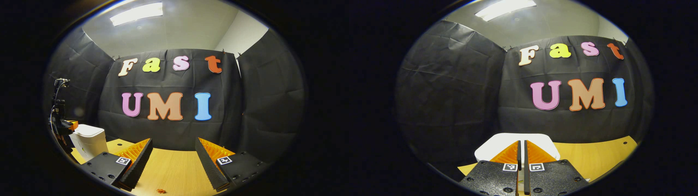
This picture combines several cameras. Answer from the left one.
Distance between the spot at pixel <110, 132> and the wooden table at pixel <169, 171> please 996 millimetres
Say the depth of the wooden table at pixel <169, 171>. 449 millimetres
Is the spot at pixel <110, 132> or is the spot at pixel <227, 126> the farther one from the camera? the spot at pixel <110, 132>
